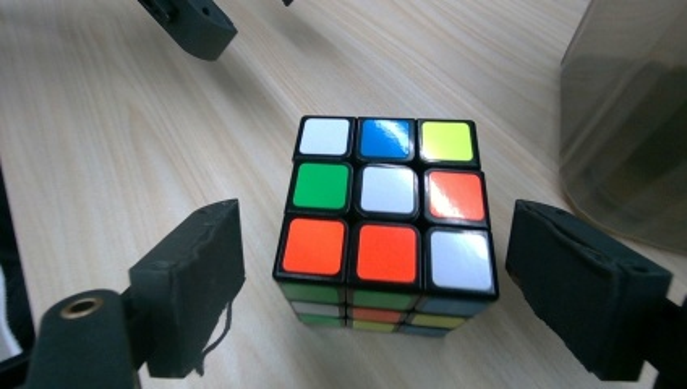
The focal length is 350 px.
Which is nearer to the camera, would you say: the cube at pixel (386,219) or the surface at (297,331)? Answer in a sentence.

That would be the cube at pixel (386,219).

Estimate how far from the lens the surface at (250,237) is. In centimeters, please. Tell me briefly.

Somewhere near 15.4 centimeters.

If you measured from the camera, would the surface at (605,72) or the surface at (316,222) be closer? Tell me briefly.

Going with the surface at (316,222).

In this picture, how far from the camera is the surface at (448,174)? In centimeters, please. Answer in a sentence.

The depth is 8.6 centimeters.

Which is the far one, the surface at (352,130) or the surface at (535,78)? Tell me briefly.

Probably the surface at (535,78).

